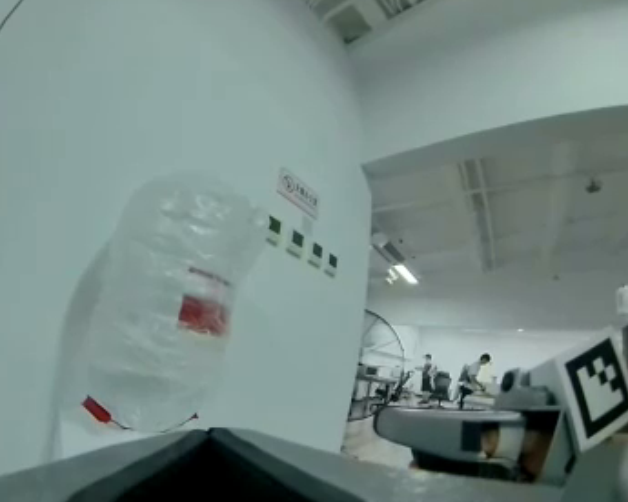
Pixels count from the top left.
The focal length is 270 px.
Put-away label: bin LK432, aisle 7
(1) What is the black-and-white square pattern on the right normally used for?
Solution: It is a marker that cameras use to track position and orientation.
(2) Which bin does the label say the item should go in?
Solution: Bin LK432
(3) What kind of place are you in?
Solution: You are in a large indoor workspace with white walls and people in the background.
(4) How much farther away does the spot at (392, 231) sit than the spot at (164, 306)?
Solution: 456.5 centimetres
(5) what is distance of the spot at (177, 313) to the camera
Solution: 36.8 centimetres
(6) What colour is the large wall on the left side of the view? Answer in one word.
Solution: White
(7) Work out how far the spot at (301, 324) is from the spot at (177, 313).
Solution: 73.5 centimetres
